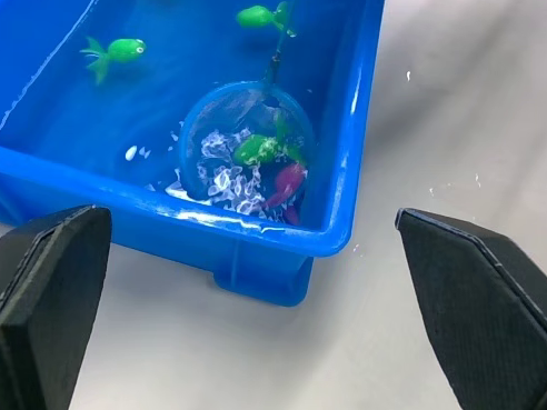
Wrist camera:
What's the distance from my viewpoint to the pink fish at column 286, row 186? 23.4 centimeters
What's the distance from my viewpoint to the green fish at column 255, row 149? 23.3 centimeters
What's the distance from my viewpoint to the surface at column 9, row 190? 18.3 centimeters
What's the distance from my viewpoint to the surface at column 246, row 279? 21.5 centimeters
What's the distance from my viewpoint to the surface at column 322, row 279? 23.1 centimeters
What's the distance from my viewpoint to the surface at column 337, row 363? 21.4 centimeters
